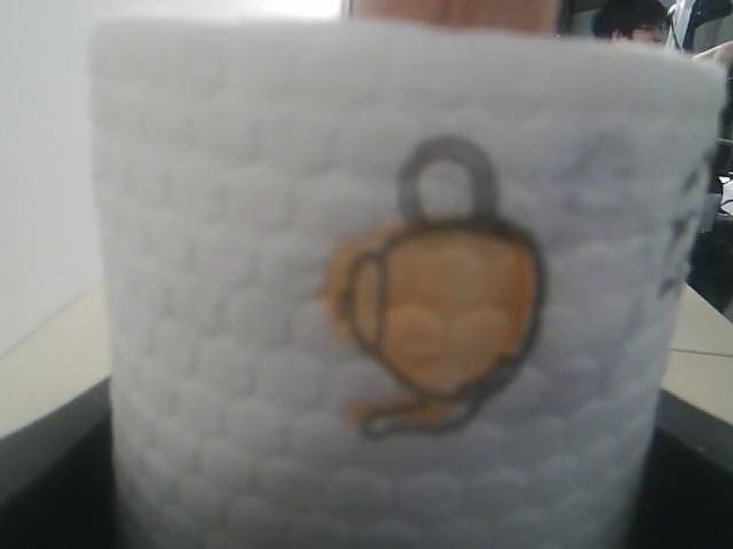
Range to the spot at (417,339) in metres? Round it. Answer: roughly 0.06 meters
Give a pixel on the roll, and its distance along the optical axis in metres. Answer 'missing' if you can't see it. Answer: (378,297), 0.06 meters
